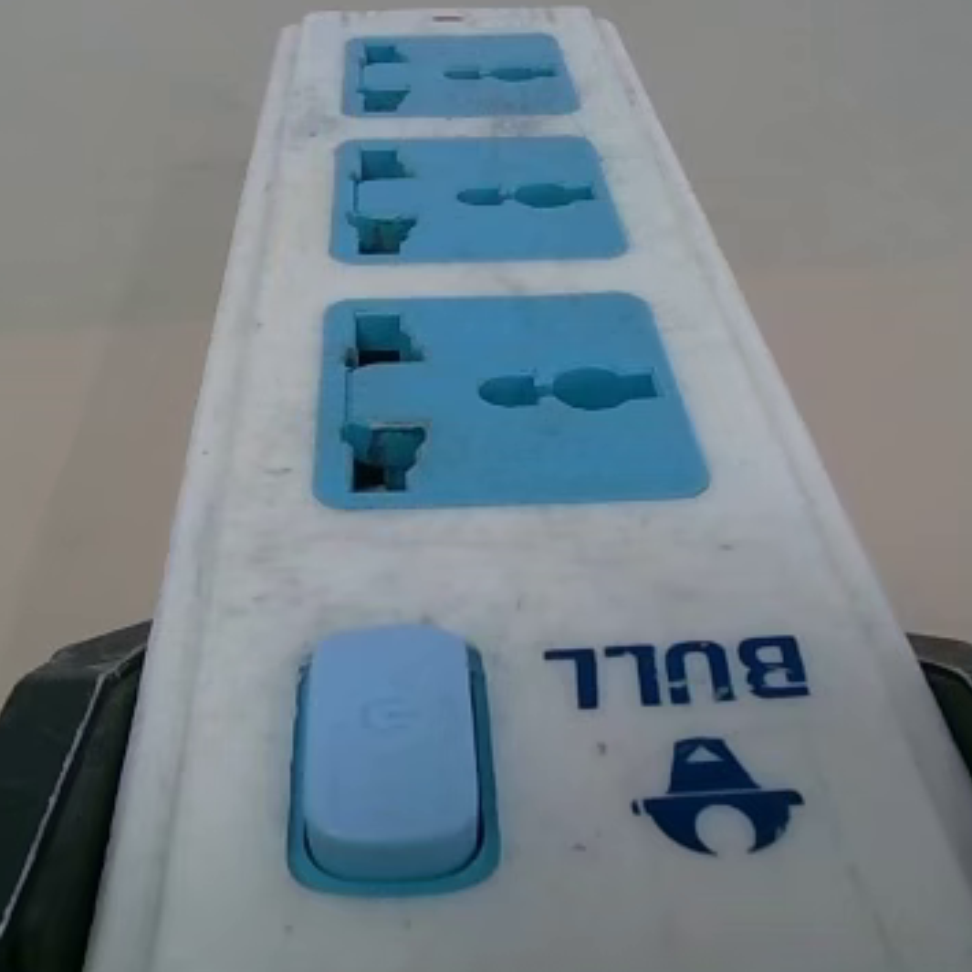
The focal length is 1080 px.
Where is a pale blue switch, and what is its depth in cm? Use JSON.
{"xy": [387, 770], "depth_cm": 6.6}
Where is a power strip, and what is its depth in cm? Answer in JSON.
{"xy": [521, 600], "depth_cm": 7.7}
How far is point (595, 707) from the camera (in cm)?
7.1
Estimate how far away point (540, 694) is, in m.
0.07
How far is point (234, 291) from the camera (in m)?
0.11
